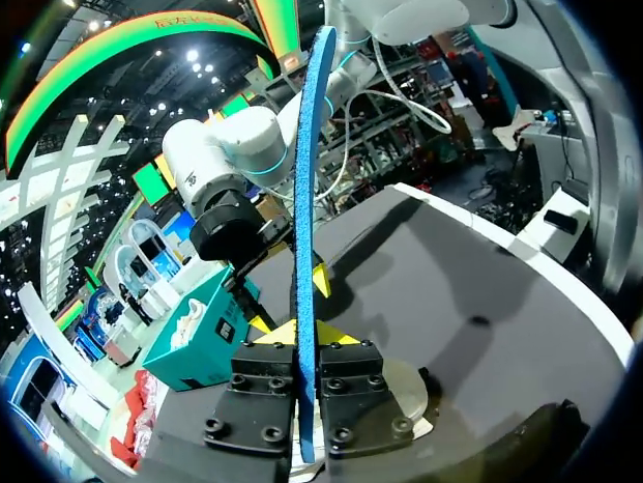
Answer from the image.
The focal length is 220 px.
How far from the camera would you say the point at [431, 101] is (centimeters)?
181 centimetres
How much further from the camera does the point at [147, 274] appear to be than the point at [392, 160] (centimeters)?
223 centimetres
From this vantage point, how far off is the point at [451, 157] (centimeters)?
212 centimetres
the point at [432, 236] or the point at [466, 257] nearer to camera
The point at [466, 257]
What's the camera depth reading for the point at [366, 391] (centimeters)?
7 centimetres
Roughly how far is the point at [431, 101] from the point at [366, 391] in the actual scene (centimeters)?
263 centimetres
